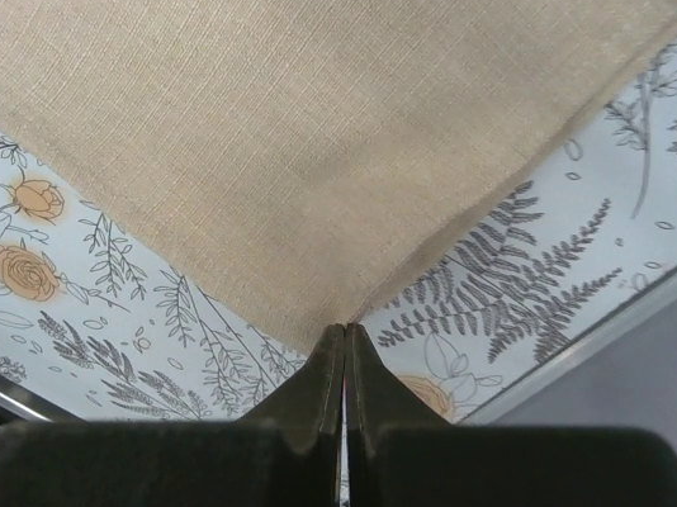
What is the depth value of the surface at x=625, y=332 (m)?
0.203 metres

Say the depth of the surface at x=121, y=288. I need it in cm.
21.0 centimetres

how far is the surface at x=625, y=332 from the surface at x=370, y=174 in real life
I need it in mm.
130 millimetres

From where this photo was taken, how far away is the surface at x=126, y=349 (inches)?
8.9 inches

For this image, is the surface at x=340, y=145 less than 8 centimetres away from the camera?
No

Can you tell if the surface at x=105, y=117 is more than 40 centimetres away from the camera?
No

